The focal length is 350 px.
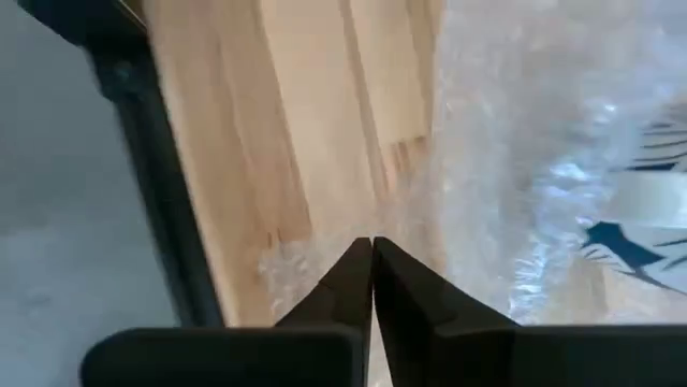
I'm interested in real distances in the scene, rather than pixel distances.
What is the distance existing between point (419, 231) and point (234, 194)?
98 mm

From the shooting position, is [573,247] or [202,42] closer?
[202,42]

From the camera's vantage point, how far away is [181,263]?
0.160 meters

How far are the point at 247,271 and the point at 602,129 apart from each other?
0.221 metres

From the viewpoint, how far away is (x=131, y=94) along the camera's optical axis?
151 millimetres

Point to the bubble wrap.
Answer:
(515, 161)

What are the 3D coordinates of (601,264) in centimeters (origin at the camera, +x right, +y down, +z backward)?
(16.6, 4.4, -22.2)

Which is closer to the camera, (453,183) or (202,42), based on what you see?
(202,42)

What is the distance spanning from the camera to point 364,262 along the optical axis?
0.276 ft

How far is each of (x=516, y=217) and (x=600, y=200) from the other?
56 millimetres

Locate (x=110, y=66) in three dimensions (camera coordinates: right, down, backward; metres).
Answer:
(-0.098, -0.054, -0.145)

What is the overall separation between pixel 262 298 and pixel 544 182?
6.76 inches

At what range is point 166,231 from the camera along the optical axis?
158 millimetres

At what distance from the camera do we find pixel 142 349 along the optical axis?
34mm

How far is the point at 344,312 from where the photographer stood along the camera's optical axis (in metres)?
0.061

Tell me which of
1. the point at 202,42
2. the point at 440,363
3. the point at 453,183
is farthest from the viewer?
the point at 453,183

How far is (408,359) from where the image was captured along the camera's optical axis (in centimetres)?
7.0

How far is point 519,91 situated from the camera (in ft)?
0.655
